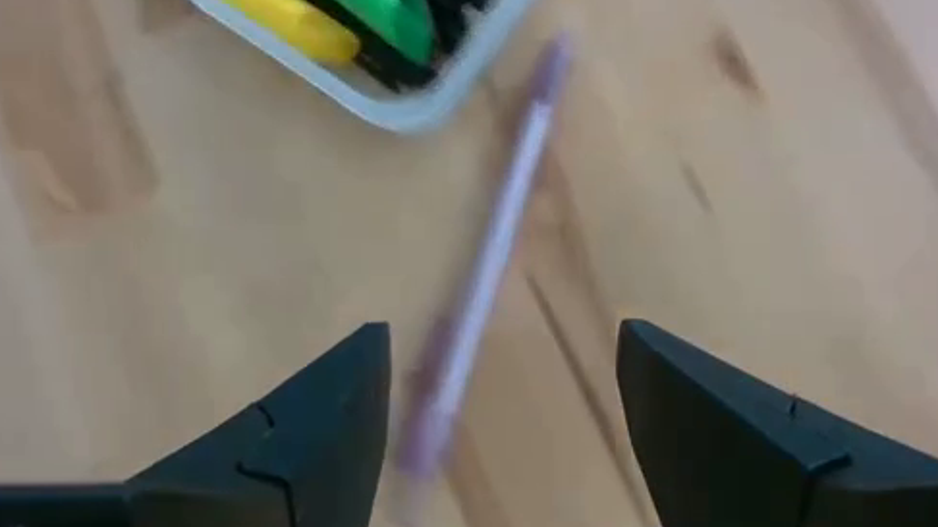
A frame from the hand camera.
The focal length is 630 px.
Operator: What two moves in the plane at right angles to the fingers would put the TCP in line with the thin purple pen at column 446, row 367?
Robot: Left 0.5 inches; down 1.4 inches
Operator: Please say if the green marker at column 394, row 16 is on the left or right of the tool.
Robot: Left
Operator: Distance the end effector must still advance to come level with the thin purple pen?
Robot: 2.2 inches
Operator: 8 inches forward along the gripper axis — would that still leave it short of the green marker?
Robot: No
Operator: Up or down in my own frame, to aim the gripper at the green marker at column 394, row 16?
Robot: Up
